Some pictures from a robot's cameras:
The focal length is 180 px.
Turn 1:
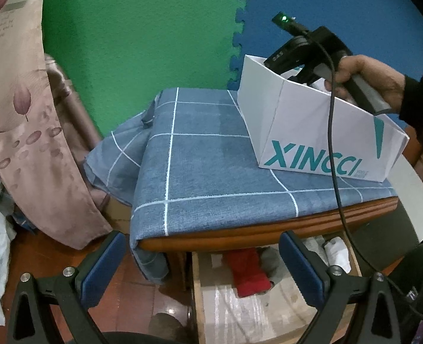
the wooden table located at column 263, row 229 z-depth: 0.168 m.
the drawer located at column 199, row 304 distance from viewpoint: 0.224 m.
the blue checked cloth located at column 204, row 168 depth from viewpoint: 0.213 m.
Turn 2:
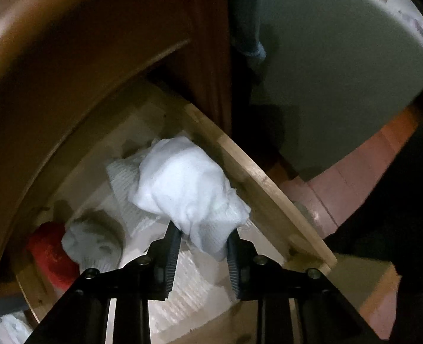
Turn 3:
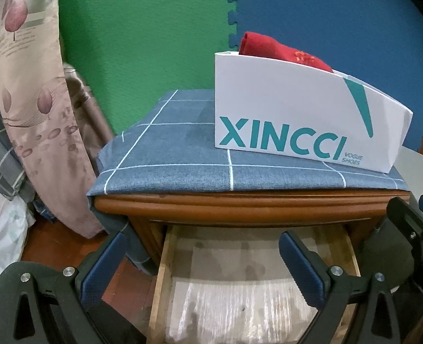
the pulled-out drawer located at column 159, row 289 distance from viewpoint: 0.224 m.
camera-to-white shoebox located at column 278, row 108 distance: 0.180 m.
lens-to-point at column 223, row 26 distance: 0.393 m.
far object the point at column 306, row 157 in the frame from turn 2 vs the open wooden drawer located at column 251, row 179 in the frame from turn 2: The point at column 306, row 157 in the frame from turn 2.
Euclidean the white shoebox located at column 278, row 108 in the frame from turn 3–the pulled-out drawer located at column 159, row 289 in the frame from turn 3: 0.289 m.
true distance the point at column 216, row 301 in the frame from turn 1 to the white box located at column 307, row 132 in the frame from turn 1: 0.319 m.
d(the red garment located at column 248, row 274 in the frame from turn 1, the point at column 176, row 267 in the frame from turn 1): 0.134 m.
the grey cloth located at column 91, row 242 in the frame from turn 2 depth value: 0.170 m.
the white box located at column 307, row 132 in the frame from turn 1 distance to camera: 0.186 m.
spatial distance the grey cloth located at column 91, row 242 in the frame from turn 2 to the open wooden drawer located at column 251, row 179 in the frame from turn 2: 0.191 m.
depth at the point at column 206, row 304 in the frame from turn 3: 0.260 m.
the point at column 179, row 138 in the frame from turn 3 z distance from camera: 0.246 m.
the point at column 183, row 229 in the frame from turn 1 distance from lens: 0.149 m.
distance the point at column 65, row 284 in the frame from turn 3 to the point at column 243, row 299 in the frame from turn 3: 0.309 m.
